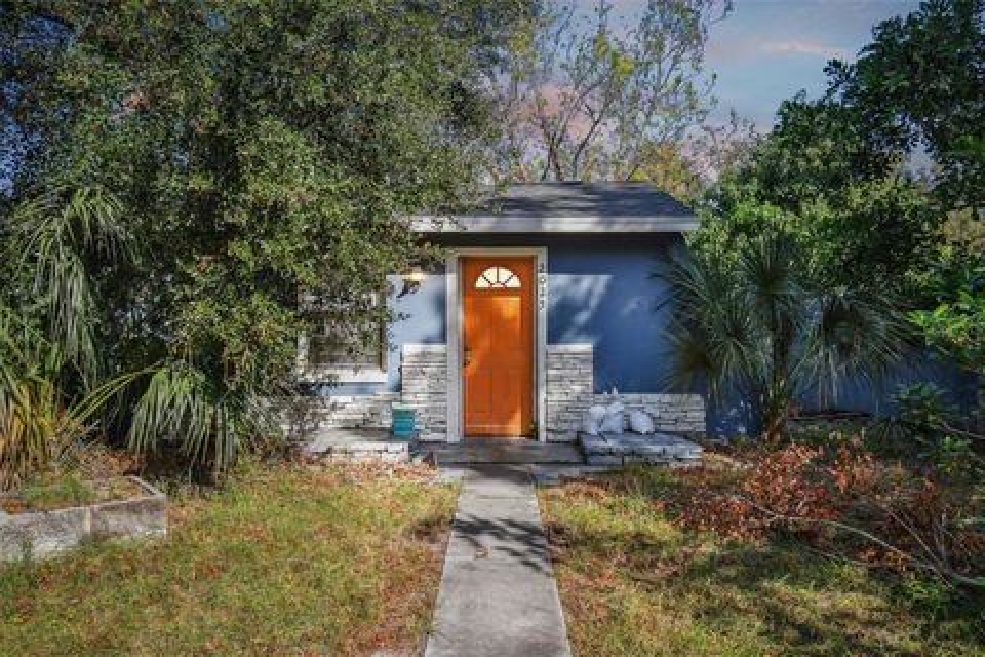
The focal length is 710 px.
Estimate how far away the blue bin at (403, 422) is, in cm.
864.8
